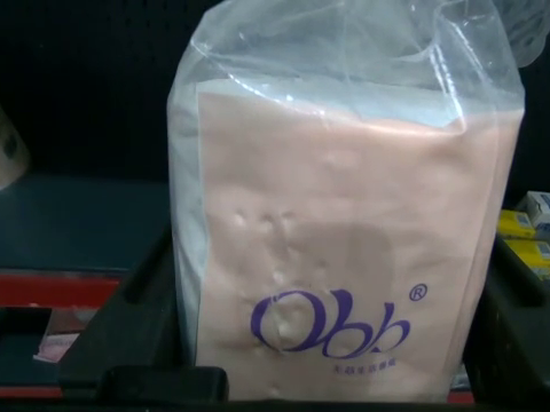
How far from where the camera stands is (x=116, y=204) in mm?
464

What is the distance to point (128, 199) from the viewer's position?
470 mm

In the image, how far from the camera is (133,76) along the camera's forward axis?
0.42m

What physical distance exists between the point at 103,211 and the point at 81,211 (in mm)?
24

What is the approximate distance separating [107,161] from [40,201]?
0.288 ft

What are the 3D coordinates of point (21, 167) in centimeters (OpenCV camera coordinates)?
(-31.4, -4.7, 47.5)

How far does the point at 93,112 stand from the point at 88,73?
4.6cm

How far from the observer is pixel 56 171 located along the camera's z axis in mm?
487

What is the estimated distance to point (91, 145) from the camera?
47.0cm

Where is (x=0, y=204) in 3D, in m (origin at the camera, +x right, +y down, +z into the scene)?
(-0.319, -0.002, 0.448)

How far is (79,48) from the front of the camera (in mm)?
396

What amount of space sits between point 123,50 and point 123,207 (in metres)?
0.18

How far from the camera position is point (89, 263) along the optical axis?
0.41 meters

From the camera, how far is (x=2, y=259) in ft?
1.34

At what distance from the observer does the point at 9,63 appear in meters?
0.41

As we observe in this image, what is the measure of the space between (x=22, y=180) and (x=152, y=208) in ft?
0.55

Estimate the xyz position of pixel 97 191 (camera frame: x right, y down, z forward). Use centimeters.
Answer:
(-21.9, -1.8, 47.3)

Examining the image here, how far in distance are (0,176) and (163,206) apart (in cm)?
18.9
